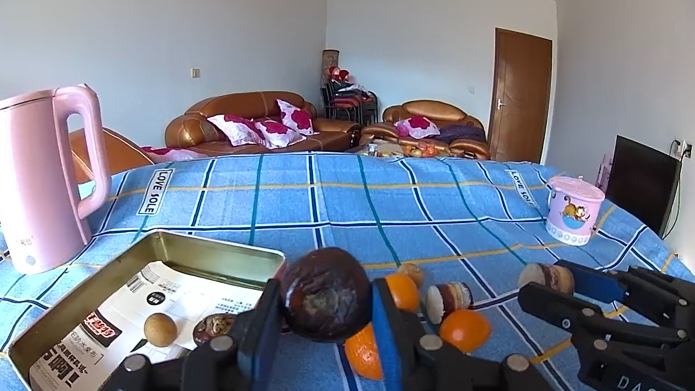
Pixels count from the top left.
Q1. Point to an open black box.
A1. no open black box in this image

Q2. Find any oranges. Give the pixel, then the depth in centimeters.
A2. x=464, y=329, 18.0 centimeters

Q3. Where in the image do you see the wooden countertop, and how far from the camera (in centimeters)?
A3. can't see any wooden countertop

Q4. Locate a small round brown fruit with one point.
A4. x=160, y=330

